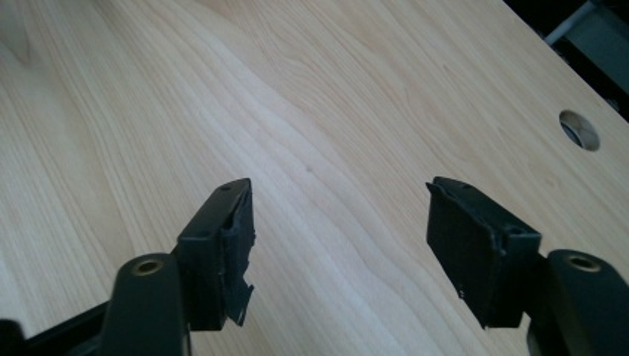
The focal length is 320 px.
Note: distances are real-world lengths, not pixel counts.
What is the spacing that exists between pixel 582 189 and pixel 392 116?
0.614 ft

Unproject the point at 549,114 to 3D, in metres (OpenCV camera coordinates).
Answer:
(0.236, -0.063, 0.320)

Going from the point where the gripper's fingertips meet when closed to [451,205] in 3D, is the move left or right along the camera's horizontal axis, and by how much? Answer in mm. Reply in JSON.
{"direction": "right", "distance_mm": 28}

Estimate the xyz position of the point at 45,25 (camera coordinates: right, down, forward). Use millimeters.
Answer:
(-166, -94, 198)

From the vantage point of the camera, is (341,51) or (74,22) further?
(341,51)

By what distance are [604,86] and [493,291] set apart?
221.8 cm

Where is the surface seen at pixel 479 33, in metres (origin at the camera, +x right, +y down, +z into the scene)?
(0.182, -0.158, 0.350)

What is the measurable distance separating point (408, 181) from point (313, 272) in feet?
0.318

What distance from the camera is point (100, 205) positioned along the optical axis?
0.162m

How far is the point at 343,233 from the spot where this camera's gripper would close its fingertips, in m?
0.088

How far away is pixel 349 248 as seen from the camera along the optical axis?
192 mm

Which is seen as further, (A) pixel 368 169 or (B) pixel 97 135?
(A) pixel 368 169

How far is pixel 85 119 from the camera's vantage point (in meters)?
0.179

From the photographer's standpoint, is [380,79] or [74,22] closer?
[74,22]

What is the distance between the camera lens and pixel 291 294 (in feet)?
0.560

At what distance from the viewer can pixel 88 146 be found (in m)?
0.173

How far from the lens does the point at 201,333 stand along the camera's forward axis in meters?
0.150

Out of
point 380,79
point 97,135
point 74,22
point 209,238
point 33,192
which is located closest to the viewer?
point 209,238

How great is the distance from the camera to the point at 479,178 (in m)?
0.251

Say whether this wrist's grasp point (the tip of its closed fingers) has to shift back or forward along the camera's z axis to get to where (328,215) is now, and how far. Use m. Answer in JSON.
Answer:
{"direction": "forward", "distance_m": 0.085}

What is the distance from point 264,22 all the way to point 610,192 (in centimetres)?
34.1

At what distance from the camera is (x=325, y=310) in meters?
0.172

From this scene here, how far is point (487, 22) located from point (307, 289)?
36.6 cm

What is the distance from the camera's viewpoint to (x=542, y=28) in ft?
5.647

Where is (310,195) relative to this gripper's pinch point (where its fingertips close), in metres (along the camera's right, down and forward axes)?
(-0.011, 0.004, 0.088)

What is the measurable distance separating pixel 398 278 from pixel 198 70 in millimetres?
186

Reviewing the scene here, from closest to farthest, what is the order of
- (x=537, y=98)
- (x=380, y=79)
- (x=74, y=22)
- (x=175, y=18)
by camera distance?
(x=74, y=22)
(x=175, y=18)
(x=380, y=79)
(x=537, y=98)
